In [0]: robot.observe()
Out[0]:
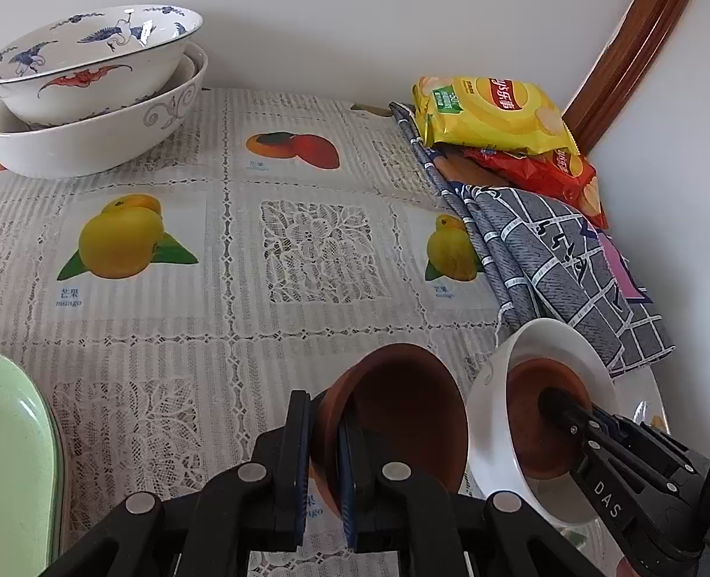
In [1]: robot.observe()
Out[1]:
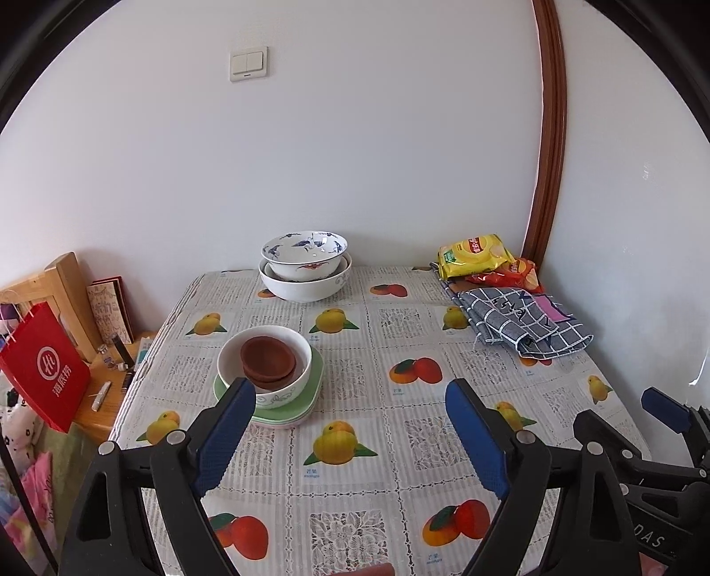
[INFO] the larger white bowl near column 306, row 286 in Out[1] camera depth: 49.3 cm
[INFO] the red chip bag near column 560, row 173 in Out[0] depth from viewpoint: 36.8 cm
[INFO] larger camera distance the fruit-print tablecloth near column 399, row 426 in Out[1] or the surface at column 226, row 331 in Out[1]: The surface at column 226, row 331 in Out[1]
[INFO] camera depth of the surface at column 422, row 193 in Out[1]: 62.4 cm
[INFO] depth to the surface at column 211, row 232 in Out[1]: 60.9 cm
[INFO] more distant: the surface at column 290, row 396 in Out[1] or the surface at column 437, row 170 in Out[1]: The surface at column 437, row 170 in Out[1]
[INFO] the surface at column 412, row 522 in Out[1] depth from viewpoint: 22.2 cm
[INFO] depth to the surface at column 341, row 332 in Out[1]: 48.5 cm
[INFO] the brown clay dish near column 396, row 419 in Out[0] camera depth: 12.8 cm
